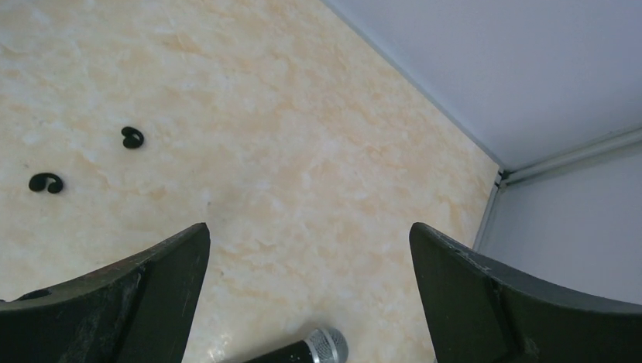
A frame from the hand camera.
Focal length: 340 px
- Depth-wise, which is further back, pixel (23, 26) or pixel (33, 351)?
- Pixel (23, 26)
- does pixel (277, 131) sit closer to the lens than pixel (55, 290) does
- No
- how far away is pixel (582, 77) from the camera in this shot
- 49.6 centimeters
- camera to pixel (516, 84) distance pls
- 55.2 centimeters
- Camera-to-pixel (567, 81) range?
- 51.0 centimeters
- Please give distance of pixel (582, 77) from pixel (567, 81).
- 1.9 centimeters
